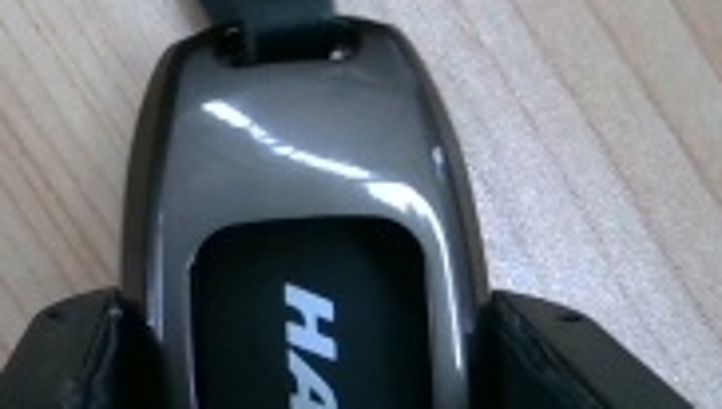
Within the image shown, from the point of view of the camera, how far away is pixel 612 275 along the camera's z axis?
116 mm

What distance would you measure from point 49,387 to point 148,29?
0.185ft

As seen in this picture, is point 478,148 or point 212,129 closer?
point 212,129

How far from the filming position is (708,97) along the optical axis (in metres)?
0.121

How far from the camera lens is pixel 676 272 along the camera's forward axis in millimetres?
117

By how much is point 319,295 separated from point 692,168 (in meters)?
0.059

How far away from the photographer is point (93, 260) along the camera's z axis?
107mm

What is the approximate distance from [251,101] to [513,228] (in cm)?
4.5

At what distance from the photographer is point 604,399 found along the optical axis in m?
0.073

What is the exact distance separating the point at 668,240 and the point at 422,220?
0.156ft

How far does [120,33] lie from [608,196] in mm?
66

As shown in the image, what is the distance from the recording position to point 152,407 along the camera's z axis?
0.270ft

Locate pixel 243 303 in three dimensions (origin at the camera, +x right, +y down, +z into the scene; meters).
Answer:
(-0.011, 0.010, 0.083)

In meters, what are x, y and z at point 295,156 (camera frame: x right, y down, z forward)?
(-0.006, -0.004, 0.083)

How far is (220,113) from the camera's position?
0.083 metres

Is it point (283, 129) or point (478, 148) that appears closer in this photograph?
point (283, 129)

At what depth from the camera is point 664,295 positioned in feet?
0.382

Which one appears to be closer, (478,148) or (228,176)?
(228,176)

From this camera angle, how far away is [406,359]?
0.275 ft

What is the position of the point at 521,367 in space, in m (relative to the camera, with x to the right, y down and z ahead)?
(0.015, 0.016, 0.084)

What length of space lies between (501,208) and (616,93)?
0.83 inches
